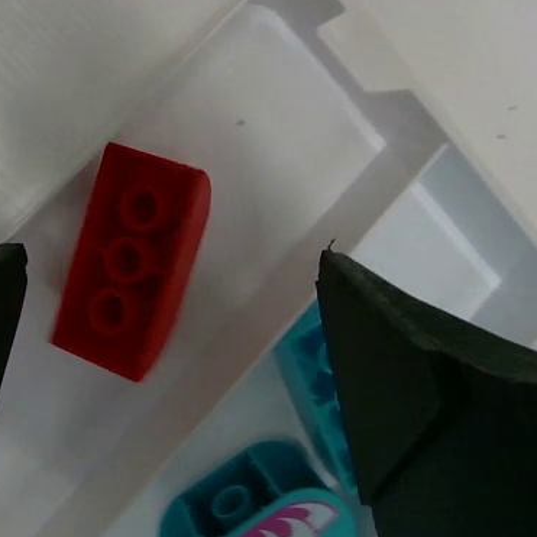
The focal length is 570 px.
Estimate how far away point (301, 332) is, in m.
0.188
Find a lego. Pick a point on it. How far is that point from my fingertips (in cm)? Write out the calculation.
Where the fingertips would meet: at (166, 261), depth: about 14.9 cm
Lego: at (146, 217), depth: about 16.8 cm
Forward = object depth - fingertip depth = 16.8 - 14.9 = 1.9 cm
Right of the fingertips: about -0.6 cm
Down from the fingertips: about -1.1 cm
Straight-line distance = sqrt(forward^2 + right^2 + down^2) = sqrt(1.9^2 + (-0.6)^2 + (-1.1)^2) = 2.3 cm
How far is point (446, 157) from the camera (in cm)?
19.4
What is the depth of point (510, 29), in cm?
22.8
